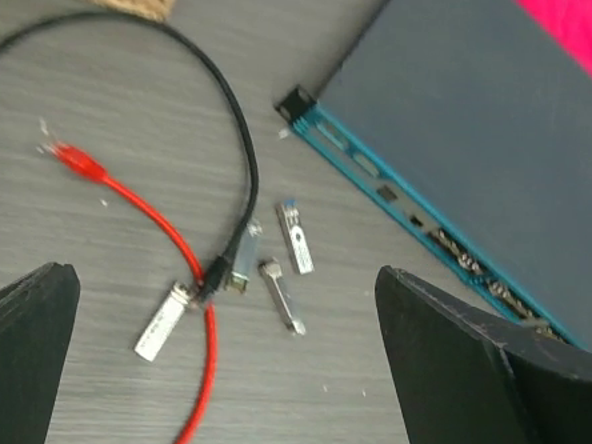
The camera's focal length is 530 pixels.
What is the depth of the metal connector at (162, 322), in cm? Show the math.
True size ~ 5.2 cm
Edges: (141, 355), (186, 287)
Size in the image = sqrt((186 - 141)**2 + (355 - 287)**2) = 82 px
Depth = focal length * true size / size in the image = 530 * 5.2 / 82 = 33.6 cm
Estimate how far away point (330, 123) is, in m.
0.405
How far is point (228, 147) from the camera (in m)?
0.408
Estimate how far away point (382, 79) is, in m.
0.434
